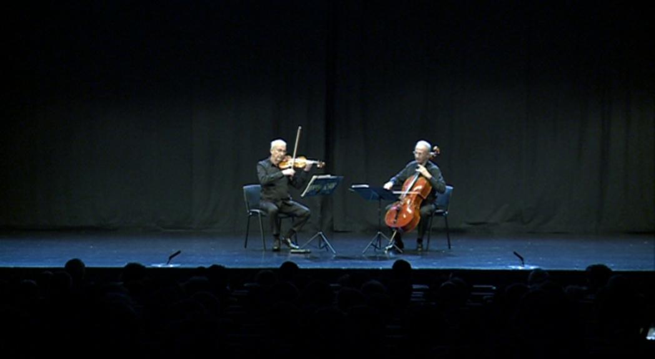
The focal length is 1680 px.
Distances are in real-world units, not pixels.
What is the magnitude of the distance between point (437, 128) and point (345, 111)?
1.27m

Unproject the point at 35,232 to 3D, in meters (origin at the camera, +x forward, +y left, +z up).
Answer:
(21.89, 3.81, -0.70)

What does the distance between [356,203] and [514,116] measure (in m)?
2.44

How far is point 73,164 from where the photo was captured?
22.7m

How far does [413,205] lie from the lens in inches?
683

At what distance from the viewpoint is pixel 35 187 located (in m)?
22.7

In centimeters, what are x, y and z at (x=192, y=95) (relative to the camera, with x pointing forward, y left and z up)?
(2256, 182, 114)

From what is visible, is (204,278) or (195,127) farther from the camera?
(195,127)

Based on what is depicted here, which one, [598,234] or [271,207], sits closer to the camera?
[271,207]

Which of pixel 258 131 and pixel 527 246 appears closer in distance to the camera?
pixel 527 246

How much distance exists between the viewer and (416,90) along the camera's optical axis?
22672 mm

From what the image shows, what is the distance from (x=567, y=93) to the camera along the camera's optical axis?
2273 cm

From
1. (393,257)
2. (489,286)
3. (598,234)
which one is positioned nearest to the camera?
(489,286)

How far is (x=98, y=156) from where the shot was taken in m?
22.7

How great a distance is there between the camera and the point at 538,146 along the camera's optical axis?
22828 millimetres

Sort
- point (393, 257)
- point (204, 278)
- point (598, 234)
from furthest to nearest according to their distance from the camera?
point (598, 234) > point (393, 257) > point (204, 278)

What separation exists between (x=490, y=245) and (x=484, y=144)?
12.3ft

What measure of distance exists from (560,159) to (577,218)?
0.84 meters

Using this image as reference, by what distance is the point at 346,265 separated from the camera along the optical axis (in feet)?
50.6

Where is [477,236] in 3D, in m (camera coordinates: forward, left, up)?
(21.75, -1.94, -0.74)

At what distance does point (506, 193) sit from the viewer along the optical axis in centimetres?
2286

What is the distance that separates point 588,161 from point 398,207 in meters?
6.23

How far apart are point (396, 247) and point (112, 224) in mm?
6081
